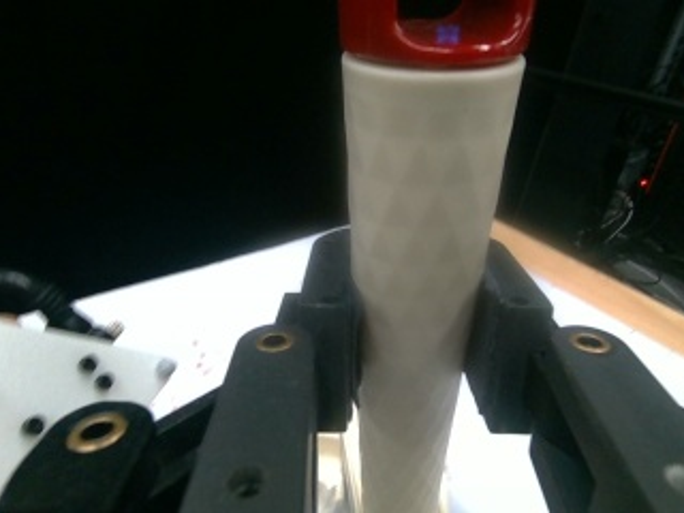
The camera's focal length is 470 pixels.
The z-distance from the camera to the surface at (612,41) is 4 ft.
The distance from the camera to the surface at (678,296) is 5 ft.
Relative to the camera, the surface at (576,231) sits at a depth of 5 ft.
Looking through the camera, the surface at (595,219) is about 5 ft away.
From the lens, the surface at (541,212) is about 5 ft away.
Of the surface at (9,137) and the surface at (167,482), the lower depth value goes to the surface at (167,482).
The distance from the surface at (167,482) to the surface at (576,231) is 5 ft.
